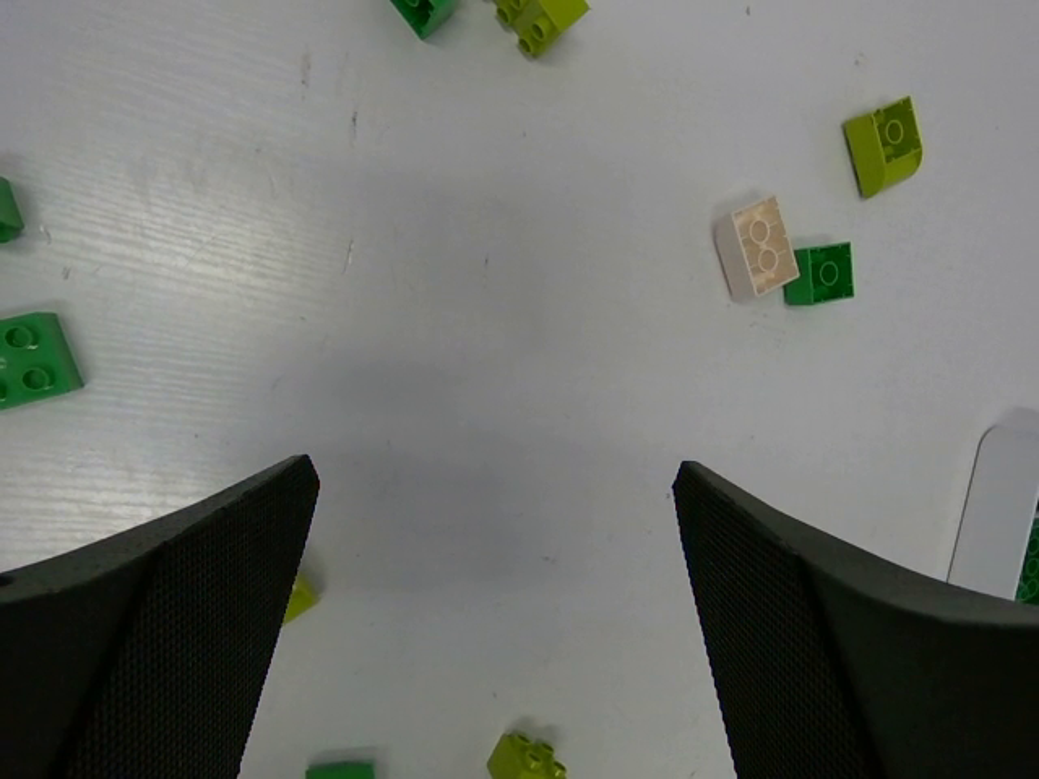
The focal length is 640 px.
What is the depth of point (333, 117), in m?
0.275
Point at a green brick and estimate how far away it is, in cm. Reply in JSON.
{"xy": [38, 365], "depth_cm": 23.5}
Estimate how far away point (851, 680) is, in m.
0.072
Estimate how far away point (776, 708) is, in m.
0.092
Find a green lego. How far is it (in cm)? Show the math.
Location: (885, 145)
Endpoints: (876, 110), (895, 182)
Size in pixels = √((895 − 876)² + (182 − 110)²) = 74 px
Physical size ≈ 4.2 cm
Depth = focal length × physical size ÷ size in pixels = 640 × 4.2 ÷ 74 = 36.3 cm
